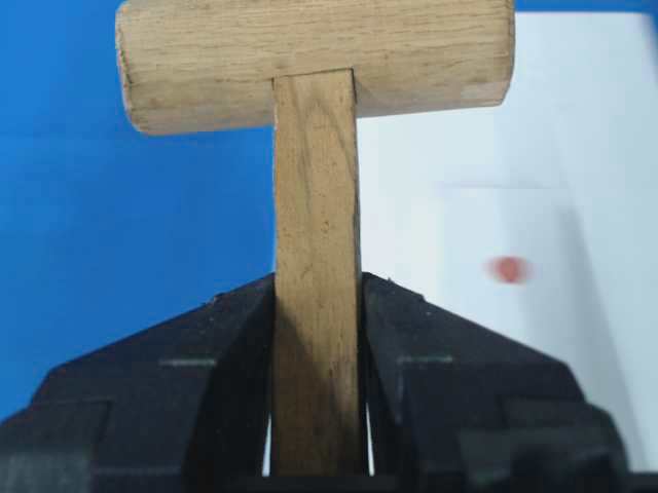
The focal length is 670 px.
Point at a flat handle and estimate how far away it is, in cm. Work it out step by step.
Location: (316, 258)
Edge pixels: (275, 274), (359, 272)
Size in the image = √((359 - 275)² + (274 - 272)²) = 84 px
Actual size ≈ 1.7 cm
Distance from the camera = focal length · actual size / size in the image = 670 · 1.7 / 84 = 13.6 cm
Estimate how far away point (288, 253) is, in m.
0.137
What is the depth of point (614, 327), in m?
0.317
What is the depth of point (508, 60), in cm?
15.0
